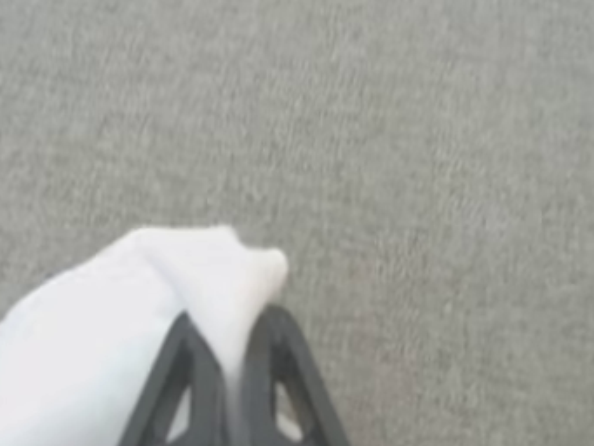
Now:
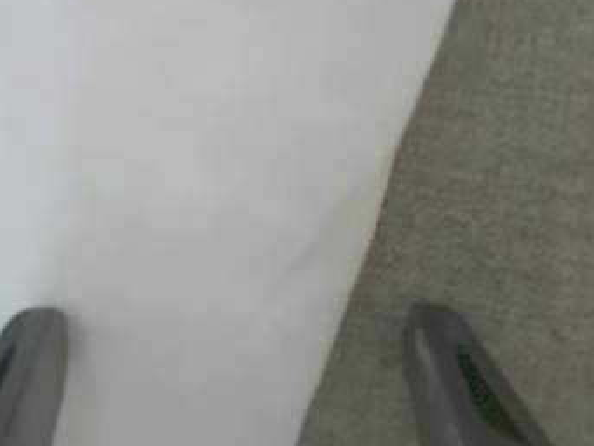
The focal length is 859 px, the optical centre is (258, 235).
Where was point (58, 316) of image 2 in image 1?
moved
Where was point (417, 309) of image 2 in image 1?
moved
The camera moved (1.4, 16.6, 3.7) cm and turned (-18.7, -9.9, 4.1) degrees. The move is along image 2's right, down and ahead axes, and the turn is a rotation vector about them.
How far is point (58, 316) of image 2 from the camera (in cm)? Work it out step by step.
Match in image 1: it moved, so can't triangulate
Estimated depth ≈ 9.9 cm
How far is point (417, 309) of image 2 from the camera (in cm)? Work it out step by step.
Match in image 1: it moved, so can't triangulate
Estimated depth ≈ 9.4 cm
